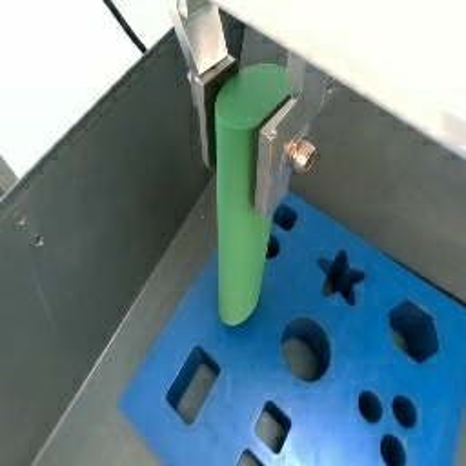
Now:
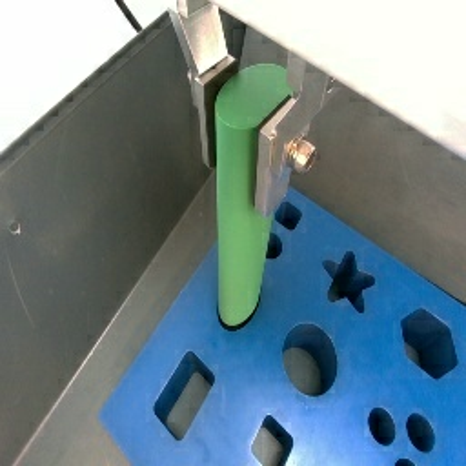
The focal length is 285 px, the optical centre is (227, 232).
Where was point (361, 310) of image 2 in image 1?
[352, 303]
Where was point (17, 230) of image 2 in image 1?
[40, 242]
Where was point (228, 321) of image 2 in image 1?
[230, 319]
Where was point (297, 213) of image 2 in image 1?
[294, 215]
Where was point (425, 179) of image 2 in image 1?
[412, 179]
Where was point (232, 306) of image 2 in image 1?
[233, 305]
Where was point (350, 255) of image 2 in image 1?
[342, 253]
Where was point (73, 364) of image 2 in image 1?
[90, 361]
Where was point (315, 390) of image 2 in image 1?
[311, 376]
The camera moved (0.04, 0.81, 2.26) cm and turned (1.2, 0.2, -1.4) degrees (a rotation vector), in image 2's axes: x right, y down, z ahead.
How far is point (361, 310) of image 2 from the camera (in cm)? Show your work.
Same point in image 1: (352, 303)
Lens distortion: small, but non-square pixels can throw off triangulation
Depth by eye ≈ 24.5 cm
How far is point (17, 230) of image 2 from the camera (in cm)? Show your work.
Same point in image 1: (40, 242)
Lens distortion: small
Without the rotation = (40, 242) rotated by (-1.2, -0.2, 1.4) degrees = (38, 243)
Shift in x = 38 - 17 = 21 px
Pixels from centre = 38 - 227 = -189 px
Depth = (focal length · move right - pixels from centre · move ahead) / shift = (285 · 0.04 - (-189) · 2.26) / 21 = (11.4 - (-427.14)) / 21 = 438.54 / 21 = 20.9 cm
